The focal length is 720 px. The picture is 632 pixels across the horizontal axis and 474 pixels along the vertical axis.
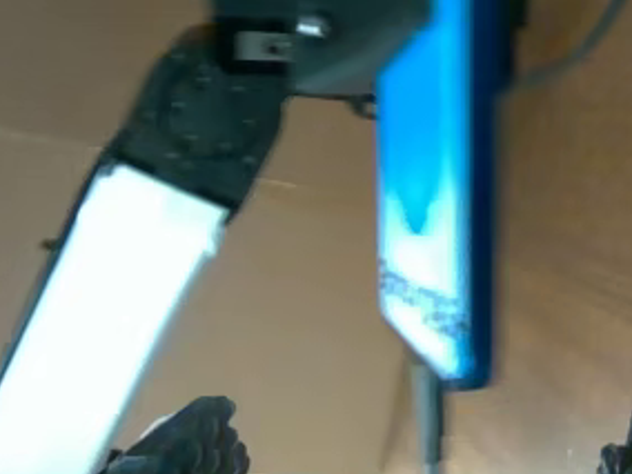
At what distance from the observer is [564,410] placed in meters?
0.590

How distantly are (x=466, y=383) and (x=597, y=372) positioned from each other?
1.508 ft

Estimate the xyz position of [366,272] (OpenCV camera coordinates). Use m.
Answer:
(0.074, 0.049, 1.033)

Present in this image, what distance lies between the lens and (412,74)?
155mm

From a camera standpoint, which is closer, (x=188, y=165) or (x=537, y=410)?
(x=188, y=165)

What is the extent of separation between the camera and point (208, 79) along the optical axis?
0.291 m

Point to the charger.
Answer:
(437,455)

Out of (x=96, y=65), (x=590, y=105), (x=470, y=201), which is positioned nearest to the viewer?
(x=470, y=201)

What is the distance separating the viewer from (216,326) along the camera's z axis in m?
1.014

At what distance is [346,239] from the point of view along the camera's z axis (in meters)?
1.022

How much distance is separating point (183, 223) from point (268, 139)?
53mm

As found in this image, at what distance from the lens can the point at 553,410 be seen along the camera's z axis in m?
0.611

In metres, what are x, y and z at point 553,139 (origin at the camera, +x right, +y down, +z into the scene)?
(0.232, -0.095, 0.679)

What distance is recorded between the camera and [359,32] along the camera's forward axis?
0.542ft

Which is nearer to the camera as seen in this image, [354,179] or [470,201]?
[470,201]

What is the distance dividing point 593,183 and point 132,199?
0.417m

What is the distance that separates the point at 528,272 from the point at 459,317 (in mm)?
585

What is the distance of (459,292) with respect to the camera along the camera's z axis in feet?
0.439
